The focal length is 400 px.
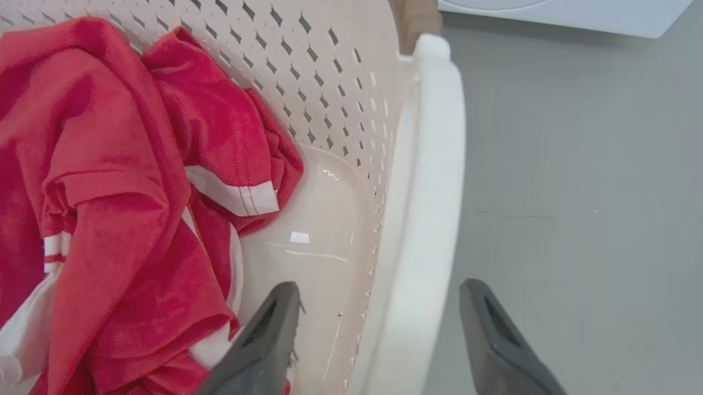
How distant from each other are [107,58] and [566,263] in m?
0.245

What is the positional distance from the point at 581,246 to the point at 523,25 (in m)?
0.141

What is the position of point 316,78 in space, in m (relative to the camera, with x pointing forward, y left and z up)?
(0.181, 0.015, 0.053)

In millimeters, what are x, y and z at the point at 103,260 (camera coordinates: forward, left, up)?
(153, 94, -24)

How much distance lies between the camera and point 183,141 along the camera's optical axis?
18.5cm

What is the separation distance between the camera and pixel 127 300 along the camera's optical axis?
6.26 inches

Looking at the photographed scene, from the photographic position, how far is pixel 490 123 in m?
0.237

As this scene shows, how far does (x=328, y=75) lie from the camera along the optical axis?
17.4 centimetres

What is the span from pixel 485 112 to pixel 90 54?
202 millimetres

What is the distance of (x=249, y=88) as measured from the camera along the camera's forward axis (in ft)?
0.648

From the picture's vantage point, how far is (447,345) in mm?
203

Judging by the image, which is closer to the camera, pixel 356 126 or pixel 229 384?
pixel 229 384

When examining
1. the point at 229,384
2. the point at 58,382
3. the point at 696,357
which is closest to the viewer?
the point at 229,384

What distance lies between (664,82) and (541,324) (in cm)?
16.4

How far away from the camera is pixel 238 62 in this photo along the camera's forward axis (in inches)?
7.41

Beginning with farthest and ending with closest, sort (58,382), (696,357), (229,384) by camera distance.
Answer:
(696,357), (58,382), (229,384)

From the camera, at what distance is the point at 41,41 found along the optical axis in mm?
171

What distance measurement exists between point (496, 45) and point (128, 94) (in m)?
0.205

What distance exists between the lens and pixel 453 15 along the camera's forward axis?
0.256 m

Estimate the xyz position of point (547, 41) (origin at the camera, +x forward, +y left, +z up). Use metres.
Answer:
(0.244, -0.121, 0.096)

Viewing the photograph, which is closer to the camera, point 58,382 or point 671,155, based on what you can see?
point 58,382

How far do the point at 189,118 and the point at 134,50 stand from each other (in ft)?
0.144
